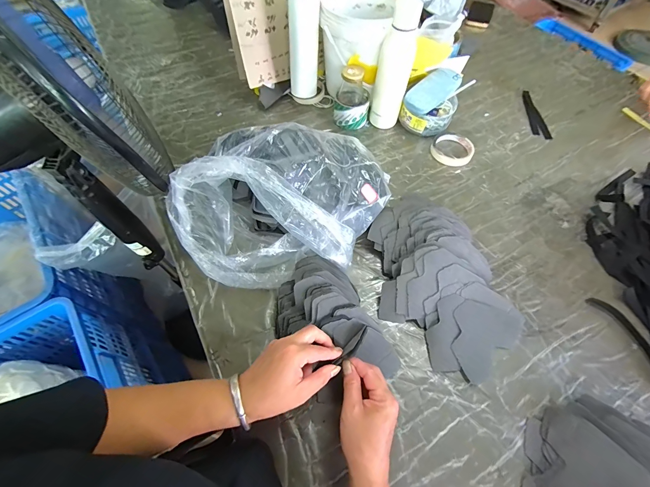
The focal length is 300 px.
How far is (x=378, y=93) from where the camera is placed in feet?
2.15

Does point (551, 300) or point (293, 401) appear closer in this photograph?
point (293, 401)

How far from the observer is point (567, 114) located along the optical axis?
0.72m

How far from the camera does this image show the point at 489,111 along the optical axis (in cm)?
73.9

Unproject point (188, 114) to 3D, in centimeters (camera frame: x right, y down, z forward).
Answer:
(-34.1, -32.0, 74.0)

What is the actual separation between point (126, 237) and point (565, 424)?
85.5 cm

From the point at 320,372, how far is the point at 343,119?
0.56 m

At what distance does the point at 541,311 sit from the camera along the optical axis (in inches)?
19.04

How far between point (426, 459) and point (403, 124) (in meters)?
0.66

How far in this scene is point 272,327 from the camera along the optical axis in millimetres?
467

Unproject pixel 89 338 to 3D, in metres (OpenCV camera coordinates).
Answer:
(-0.523, 0.212, 0.662)

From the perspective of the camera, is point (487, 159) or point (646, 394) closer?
point (646, 394)

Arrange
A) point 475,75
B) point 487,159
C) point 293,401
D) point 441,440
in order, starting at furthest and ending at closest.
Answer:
point 475,75, point 487,159, point 441,440, point 293,401

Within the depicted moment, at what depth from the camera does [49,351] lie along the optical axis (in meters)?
0.72

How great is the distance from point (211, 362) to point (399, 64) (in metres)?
0.64

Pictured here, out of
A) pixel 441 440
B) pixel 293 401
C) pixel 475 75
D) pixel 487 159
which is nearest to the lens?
pixel 293 401

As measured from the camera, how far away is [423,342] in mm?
457

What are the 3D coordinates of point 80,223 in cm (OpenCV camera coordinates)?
(-78.8, -6.5, 95.7)

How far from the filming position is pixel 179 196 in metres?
0.48

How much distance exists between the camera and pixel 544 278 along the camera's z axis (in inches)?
20.32

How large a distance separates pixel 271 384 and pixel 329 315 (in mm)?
119

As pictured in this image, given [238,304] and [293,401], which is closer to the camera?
[293,401]

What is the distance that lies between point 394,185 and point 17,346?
2.995ft
